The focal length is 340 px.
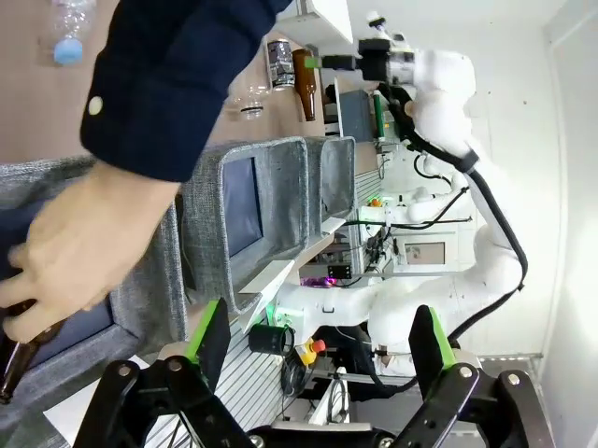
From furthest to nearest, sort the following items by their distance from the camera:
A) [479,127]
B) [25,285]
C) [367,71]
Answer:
[479,127] → [367,71] → [25,285]

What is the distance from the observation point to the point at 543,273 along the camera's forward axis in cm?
300.3

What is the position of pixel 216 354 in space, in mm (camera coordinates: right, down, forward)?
(-32, 48, 122)

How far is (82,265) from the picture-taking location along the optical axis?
0.626ft

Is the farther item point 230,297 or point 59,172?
point 230,297

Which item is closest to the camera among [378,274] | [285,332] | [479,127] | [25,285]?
[25,285]

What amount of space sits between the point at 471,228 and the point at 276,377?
296.0 cm

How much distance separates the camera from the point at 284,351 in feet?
2.919

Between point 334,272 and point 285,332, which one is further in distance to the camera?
point 334,272

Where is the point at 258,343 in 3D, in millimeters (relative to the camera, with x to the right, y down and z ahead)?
(-110, 313, 881)

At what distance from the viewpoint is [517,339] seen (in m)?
3.327

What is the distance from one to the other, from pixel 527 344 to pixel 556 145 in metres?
2.343

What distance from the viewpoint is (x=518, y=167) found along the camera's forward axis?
2910 mm

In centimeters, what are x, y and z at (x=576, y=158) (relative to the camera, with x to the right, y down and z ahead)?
(273.4, -69.8, 249.1)

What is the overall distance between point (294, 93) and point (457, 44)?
9.709 feet

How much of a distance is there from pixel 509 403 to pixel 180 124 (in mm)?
201

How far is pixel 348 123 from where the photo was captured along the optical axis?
1.803 meters

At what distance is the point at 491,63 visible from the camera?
272.8 centimetres

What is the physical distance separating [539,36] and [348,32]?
8.480 feet

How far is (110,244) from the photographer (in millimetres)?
198

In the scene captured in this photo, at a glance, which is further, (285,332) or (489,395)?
(285,332)

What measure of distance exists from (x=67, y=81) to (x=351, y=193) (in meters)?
0.798

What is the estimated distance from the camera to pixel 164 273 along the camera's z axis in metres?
0.337
